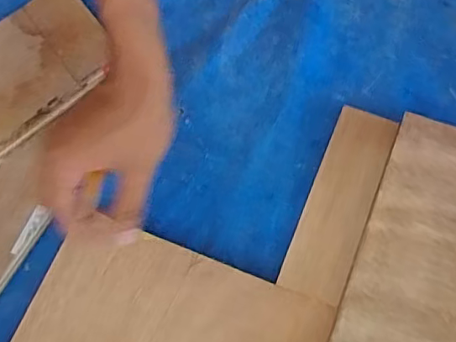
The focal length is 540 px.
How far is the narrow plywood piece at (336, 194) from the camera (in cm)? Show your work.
Endpoints: (373, 114), (305, 295)
True size ≈ 16.6 cm
Size in the image = √((373 − 305)² + (295 − 114)²) = 193 px
Distance from the camera = focal length × true size / size in the image = 540 × 16.6 / 193 = 46.4 cm
